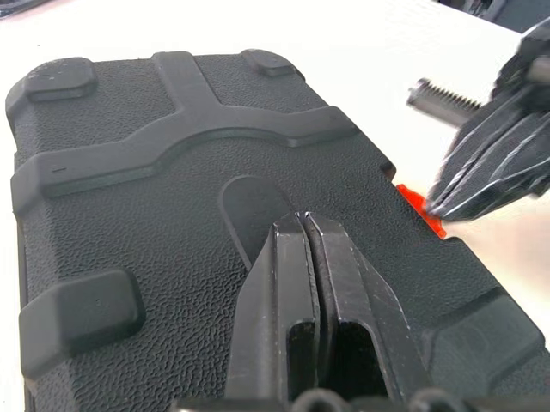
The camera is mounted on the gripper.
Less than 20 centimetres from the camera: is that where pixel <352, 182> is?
Yes
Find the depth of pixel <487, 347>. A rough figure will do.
~11 centimetres
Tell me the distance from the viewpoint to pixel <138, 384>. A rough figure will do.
~8 centimetres
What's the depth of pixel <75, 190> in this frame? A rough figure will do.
~11 centimetres
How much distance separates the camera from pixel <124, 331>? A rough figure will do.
~9 centimetres
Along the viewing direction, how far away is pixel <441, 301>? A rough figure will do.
~12 centimetres
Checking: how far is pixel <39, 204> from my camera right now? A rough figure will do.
~11 centimetres
